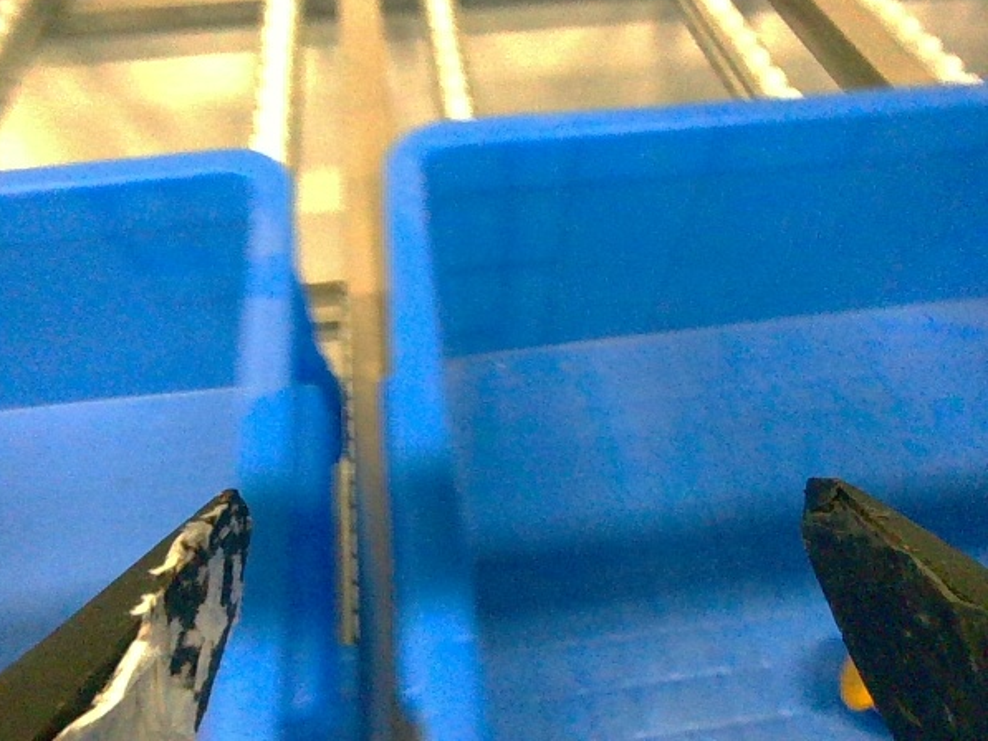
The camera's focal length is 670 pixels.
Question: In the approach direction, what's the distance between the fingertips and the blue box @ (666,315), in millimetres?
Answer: 279 millimetres

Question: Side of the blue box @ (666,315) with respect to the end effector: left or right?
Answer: Right

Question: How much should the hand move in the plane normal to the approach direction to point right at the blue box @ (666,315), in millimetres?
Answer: Right: 109 millimetres and down: 104 millimetres

